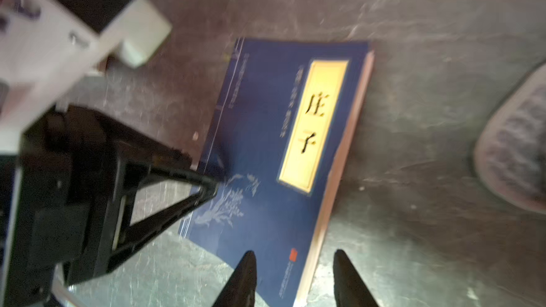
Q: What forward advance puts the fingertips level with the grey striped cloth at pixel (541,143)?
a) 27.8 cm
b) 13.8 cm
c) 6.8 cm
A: c
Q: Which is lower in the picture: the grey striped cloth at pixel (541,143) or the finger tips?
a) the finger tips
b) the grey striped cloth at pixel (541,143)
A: a
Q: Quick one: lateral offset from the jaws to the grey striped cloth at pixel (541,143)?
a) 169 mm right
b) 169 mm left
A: a
